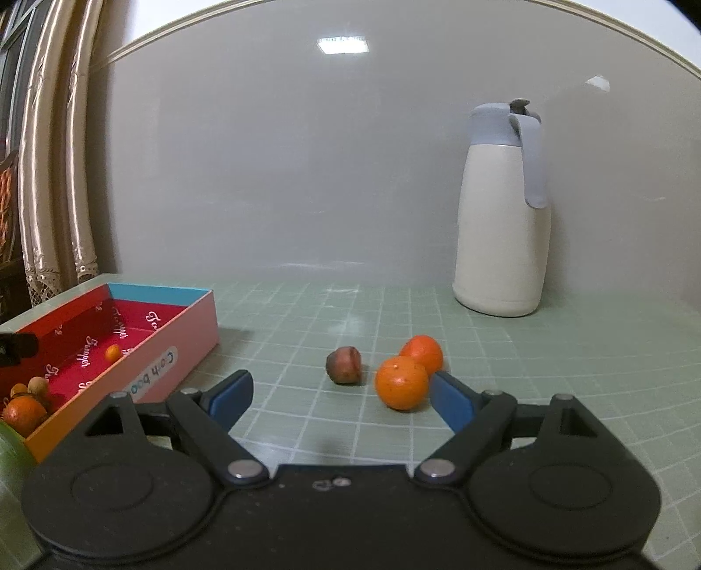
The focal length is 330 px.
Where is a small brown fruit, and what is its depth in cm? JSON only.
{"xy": [344, 367], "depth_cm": 24.7}
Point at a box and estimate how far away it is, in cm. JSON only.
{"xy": [164, 329], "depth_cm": 22.6}
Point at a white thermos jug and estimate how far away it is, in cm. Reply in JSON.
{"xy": [502, 212], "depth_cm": 33.3}
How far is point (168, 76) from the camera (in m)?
0.477
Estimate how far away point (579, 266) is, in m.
0.442
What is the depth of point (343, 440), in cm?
20.1
